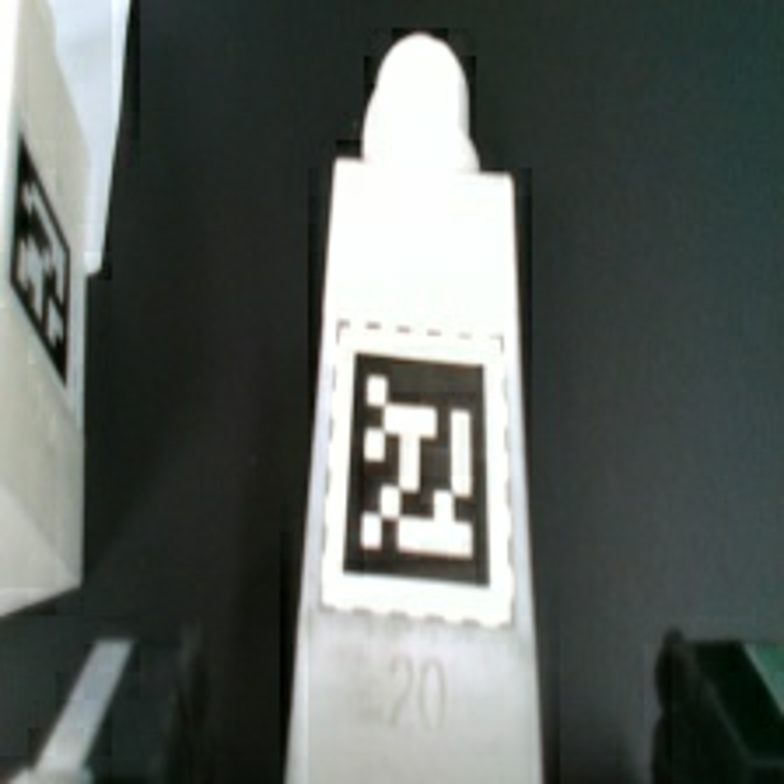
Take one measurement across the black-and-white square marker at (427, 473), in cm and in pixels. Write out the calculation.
Actual size ≈ 2.4 cm
Opposite edges: (332, 469), (506, 478)
Size in pixels = √((506 − 332)² + (478 − 469)²) = 174 px
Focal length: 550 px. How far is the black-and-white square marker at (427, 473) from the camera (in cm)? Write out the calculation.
Distance from the camera = focal length × actual size ÷ size in pixels = 550 × 2.4 ÷ 174 = 7.6 cm
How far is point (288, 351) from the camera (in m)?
0.117
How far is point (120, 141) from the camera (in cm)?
13.3
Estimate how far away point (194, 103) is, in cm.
13.8
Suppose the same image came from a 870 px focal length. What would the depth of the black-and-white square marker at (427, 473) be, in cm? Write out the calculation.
Distance from the camera = focal length × actual size ÷ size in pixels = 870 × 2.4 ÷ 174 = 12.0 cm
